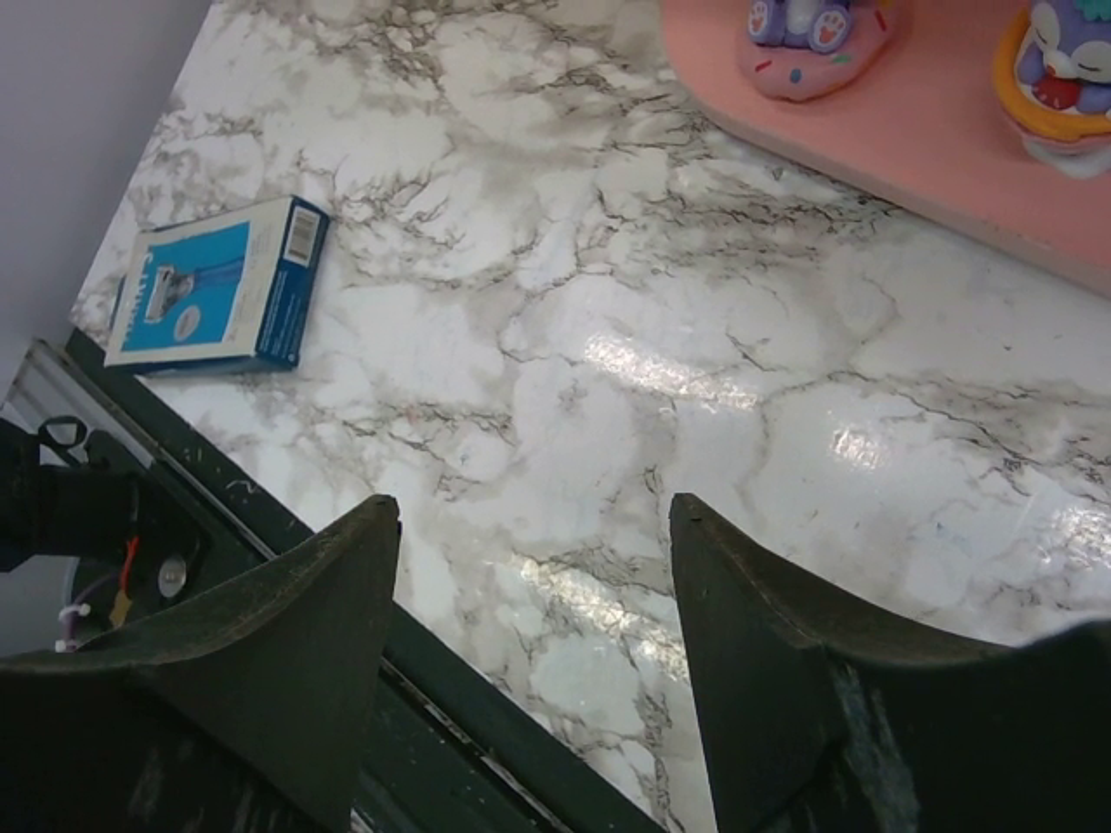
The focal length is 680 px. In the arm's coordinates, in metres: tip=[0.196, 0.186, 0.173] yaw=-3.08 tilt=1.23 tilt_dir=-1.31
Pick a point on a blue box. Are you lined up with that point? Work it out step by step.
Blue box: pixel (217, 287)
Going straight down, the gripper lands at: (740, 567)
Gap right in the picture ≈ -0.341 m
Gap up in the picture ≈ 0.210 m
Picture right, in the arm's axes = (cos(yaw), sin(yaw)) = (cos(-3.08), sin(-3.08)) = (-0.998, -0.062)
Picture up, in the arm's axes = (-sin(yaw), cos(yaw)) = (0.062, -0.998)
Move = gap right × picture right + gap up × picture up = -0.341 × (-0.998, -0.062) + 0.210 × (0.062, -0.998) = (0.353, -0.188) m
Goal = tip + move = (0.196, 0.186) + (0.353, -0.188) = (0.549, -0.002) m
Distance to move = √(0.353² + (-0.188)²) = 0.400 m
Lined up (within 0.02 m)? 0.400 ≥ 0.02, so no
